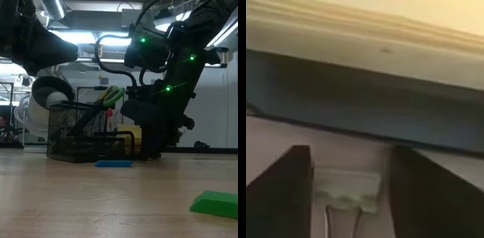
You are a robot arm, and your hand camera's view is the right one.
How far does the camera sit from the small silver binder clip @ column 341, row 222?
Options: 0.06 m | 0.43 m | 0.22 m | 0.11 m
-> 0.11 m
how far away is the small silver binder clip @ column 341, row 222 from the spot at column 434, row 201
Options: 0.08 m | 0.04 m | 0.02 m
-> 0.04 m
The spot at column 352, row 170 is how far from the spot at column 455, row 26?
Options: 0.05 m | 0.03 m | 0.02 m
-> 0.05 m
